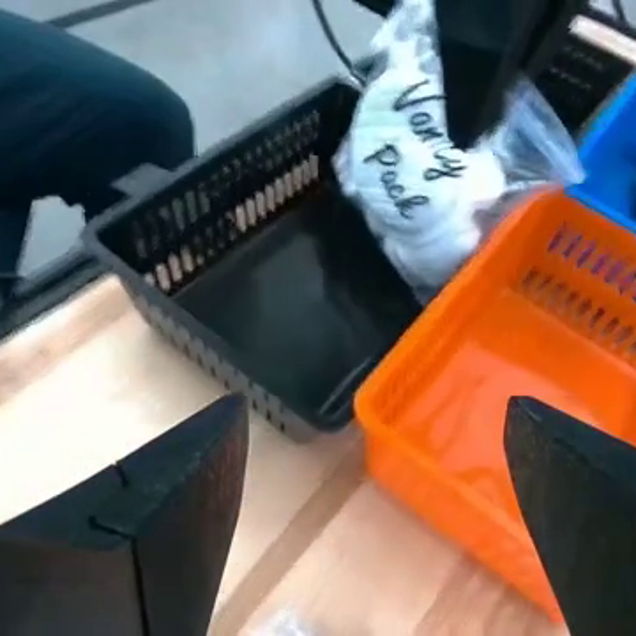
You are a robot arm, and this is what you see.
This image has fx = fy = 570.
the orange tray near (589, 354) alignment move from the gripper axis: 113 millimeters right and 53 millimeters down
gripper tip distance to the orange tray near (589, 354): 193 millimeters
